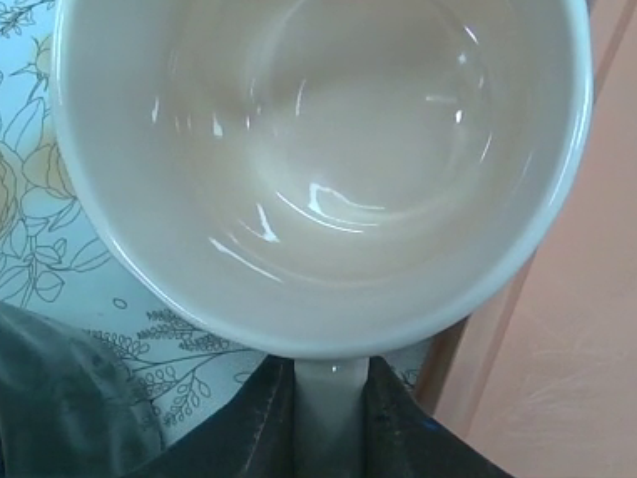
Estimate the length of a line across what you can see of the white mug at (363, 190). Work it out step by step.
True span ≈ 8.1 cm
Opposite edges: (77, 190), (567, 190)
Span in pixels = 567 - 77 = 490 px
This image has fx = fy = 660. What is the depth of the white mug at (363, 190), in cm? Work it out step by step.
Distance = focal length × true span / span in pixels = 660 × 8.1 / 490 = 10.9 cm
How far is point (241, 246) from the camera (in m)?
0.135
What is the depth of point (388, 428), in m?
0.099
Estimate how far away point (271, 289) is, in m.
0.127
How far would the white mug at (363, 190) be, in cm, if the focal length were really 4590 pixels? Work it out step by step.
Distance = focal length × true span / span in pixels = 4590 × 8.1 / 490 = 75.9 cm
